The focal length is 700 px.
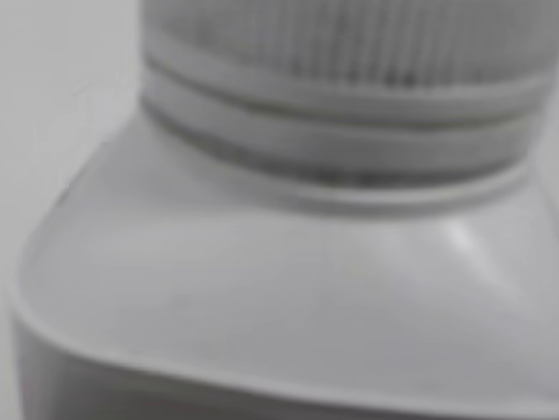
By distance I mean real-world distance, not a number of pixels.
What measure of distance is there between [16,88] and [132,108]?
0.06 meters

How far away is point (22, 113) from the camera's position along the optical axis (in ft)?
1.05

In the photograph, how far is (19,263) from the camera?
212mm

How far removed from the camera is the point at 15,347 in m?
0.18

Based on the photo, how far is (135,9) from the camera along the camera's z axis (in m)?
0.49

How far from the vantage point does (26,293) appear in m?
0.19

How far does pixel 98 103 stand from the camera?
0.34m

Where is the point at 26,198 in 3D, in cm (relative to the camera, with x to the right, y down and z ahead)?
(-9.2, -0.4, 25.4)

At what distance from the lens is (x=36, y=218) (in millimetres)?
243

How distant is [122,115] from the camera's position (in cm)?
33.2

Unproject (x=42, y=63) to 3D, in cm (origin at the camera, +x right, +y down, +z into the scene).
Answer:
(-12.8, -7.9, 37.9)

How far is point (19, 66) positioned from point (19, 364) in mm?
237

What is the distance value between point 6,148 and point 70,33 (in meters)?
0.16

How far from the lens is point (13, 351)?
7.18 inches

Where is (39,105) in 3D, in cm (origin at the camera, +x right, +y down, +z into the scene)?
(-11.3, -4.9, 33.1)
